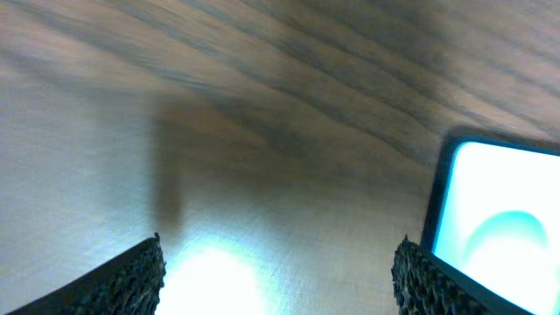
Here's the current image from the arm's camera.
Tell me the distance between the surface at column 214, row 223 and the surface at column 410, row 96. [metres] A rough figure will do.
0.10 m
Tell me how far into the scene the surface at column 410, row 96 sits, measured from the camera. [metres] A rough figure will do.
0.13 m
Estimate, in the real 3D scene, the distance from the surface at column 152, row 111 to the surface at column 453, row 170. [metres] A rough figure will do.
0.13 m
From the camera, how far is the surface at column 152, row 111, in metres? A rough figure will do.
0.11 m
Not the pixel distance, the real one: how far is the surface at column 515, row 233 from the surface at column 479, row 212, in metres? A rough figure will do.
0.02 m
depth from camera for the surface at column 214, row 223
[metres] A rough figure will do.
0.12 m
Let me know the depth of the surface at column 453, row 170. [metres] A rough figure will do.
0.13 m
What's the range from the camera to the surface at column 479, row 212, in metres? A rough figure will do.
0.13 m
